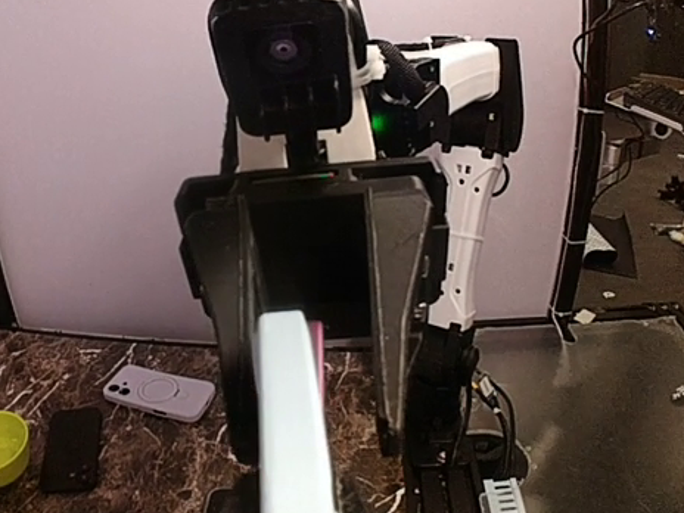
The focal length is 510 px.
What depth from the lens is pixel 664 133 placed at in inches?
29.00

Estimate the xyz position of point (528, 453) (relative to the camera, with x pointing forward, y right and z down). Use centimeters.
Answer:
(55.4, 22.8, 23.6)

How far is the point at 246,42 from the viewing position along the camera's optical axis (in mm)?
132

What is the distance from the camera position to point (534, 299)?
81.6 cm

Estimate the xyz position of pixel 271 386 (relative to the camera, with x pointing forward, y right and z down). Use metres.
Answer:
(0.095, -0.013, 0.025)

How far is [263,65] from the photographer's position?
14.0 cm

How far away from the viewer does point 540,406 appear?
0.630 m

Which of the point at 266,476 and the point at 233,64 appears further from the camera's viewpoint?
the point at 233,64

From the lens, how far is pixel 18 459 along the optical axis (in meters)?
0.456

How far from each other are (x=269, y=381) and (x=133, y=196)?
733 mm

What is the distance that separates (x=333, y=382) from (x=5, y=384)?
501mm

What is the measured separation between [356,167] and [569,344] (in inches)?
27.31

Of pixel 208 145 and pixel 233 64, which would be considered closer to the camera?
pixel 233 64

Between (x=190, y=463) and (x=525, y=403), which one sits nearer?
(x=190, y=463)

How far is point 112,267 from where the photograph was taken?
0.802m

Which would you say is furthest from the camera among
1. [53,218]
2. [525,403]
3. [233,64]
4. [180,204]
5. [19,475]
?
[53,218]

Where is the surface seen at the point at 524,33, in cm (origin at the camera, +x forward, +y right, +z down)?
(63.3, 26.2, -30.6)

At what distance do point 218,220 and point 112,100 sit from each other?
25.26 inches

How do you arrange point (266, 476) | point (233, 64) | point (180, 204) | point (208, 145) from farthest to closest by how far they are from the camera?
point (208, 145)
point (180, 204)
point (233, 64)
point (266, 476)

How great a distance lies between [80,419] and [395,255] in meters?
0.606

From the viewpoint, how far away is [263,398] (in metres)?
0.092

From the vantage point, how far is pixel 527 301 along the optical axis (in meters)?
0.816

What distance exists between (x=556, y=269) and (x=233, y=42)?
76.7 centimetres
